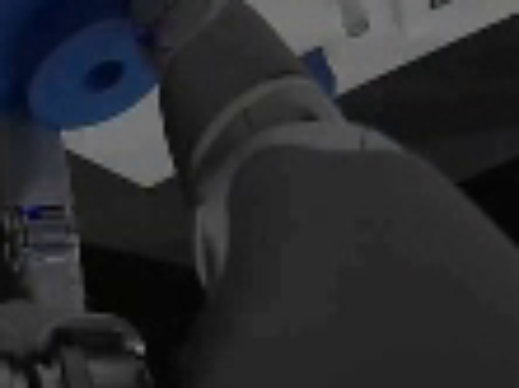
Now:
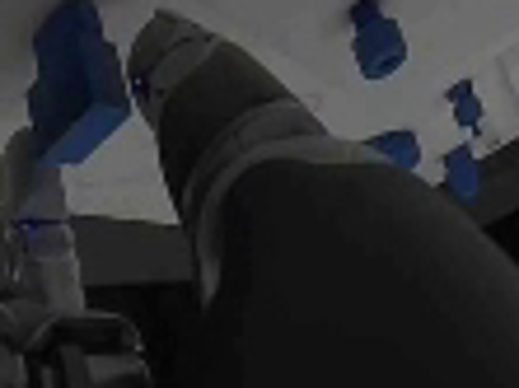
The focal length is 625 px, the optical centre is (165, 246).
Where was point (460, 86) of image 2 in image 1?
out of view
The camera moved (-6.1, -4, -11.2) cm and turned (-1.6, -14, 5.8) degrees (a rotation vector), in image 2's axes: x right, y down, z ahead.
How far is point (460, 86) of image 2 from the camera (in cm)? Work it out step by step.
In image 1: out of view, so can't triangulate
Depth by eye ≈ 27.1 cm
